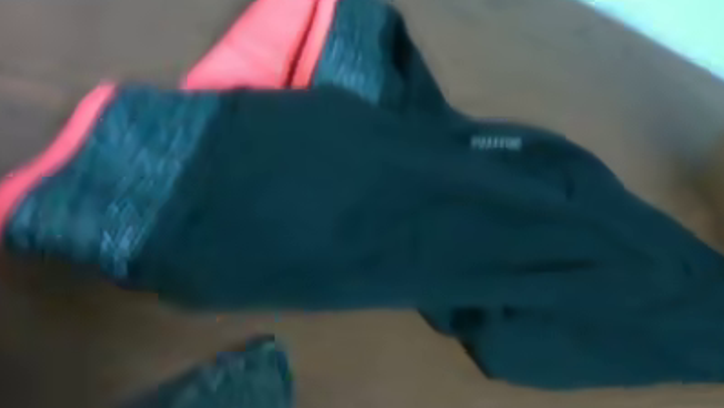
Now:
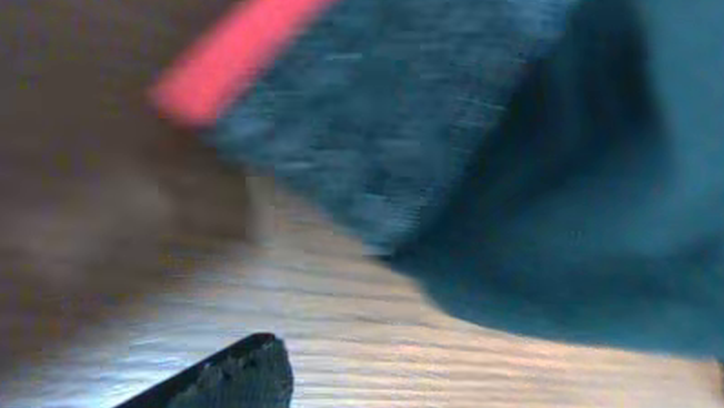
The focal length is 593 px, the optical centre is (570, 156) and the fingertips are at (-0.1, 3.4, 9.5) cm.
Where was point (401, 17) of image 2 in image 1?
[106, 164]
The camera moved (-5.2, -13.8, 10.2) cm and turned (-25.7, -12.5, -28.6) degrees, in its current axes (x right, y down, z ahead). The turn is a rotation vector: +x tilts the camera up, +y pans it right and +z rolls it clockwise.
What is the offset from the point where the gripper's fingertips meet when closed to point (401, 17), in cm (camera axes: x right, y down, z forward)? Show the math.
Same point in image 1: (106, 164)
Lens distortion: small
Without the rotation = (106, 164) rotated by (25.7, 12.5, 28.6) degrees = (342, -304)
Shift in y = -304 - 17 = -321 px
Pixels from centre = -304 - 156 = -460 px
Depth = (focal length * move down - pixels from centre * move ahead) / shift = (593 * (-13.8) - (-460) * 10.2) / (-321) = (-8183.4 - (-4692)) / (-321) = -3491.4 / (-321) = 10.9 cm
Right of the camera = (x - centre x) * depth / focal length = (401 - 570) * 10.9 / 593 = -3.1 cm
Down from the camera = (y - centre y) * depth / focal length = (17 - 156) * 10.9 / 593 = -2.6 cm
From the fingertips = (right, down, depth) - fingertips = (-3.1, -2.6, 10.9) - (-0.1, 3.4, 9.5) = (-3.0, -6.0, 1.4) cm
Between the fingers? no
